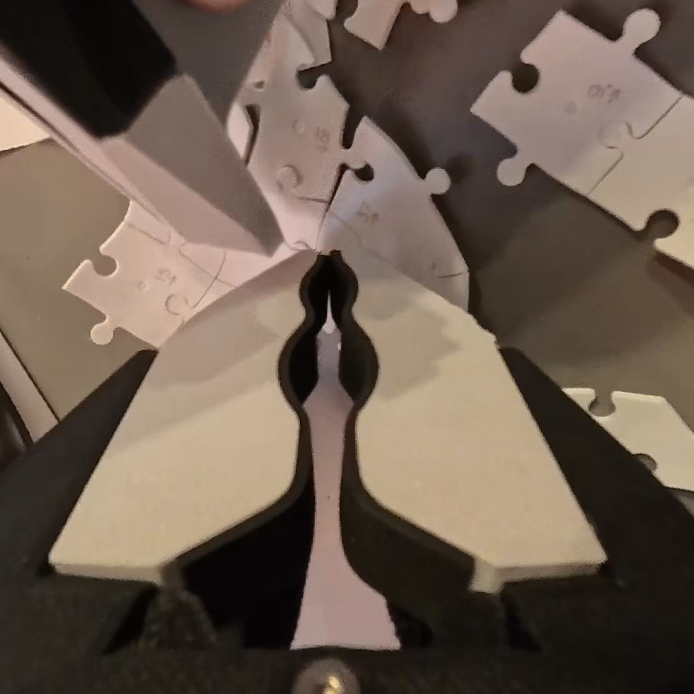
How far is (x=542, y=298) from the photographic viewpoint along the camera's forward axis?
13.0 centimetres

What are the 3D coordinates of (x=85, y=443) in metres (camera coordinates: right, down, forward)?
(-0.036, 0.012, 0.078)

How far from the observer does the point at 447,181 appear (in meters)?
0.13

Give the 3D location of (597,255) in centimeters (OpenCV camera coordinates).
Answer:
(5.3, -2.1, 12.2)

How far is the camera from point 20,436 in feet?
0.64

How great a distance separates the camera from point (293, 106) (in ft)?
0.45

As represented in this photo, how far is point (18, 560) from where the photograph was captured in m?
0.07

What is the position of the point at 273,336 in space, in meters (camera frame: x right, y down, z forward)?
(-0.013, -0.003, 0.097)

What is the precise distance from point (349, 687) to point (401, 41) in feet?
0.40

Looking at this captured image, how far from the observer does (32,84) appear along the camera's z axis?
0.195 ft

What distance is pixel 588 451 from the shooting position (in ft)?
0.26

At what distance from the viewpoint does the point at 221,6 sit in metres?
0.07

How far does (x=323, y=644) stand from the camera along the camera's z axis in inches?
7.61
